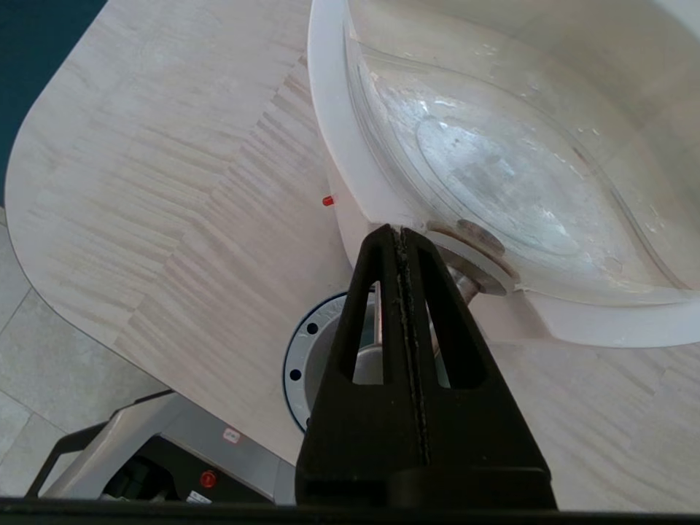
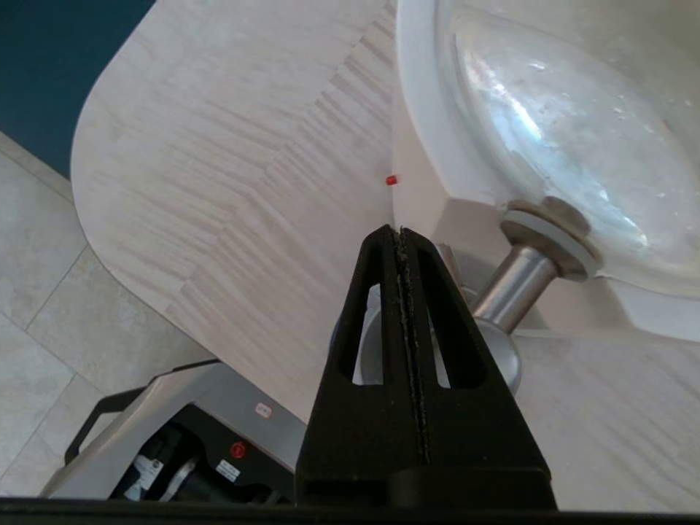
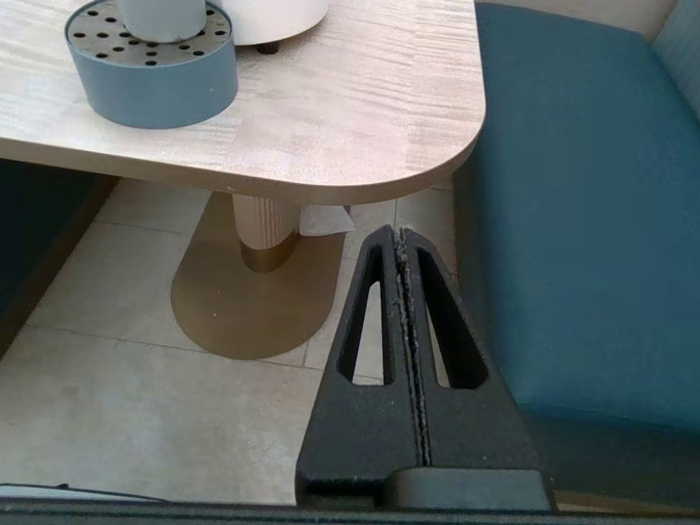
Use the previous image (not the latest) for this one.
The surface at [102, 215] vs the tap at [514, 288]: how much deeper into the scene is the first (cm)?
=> approximately 27.3 cm
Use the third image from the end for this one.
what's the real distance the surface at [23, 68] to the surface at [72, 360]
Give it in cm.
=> approximately 67.8 cm
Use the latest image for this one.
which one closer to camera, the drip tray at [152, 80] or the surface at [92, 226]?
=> the drip tray at [152, 80]
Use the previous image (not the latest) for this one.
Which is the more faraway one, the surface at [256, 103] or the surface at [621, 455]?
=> the surface at [256, 103]
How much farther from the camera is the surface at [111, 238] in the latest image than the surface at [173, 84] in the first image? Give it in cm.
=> 77.3 cm
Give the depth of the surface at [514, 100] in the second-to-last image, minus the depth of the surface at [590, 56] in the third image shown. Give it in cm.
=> -99.6 cm
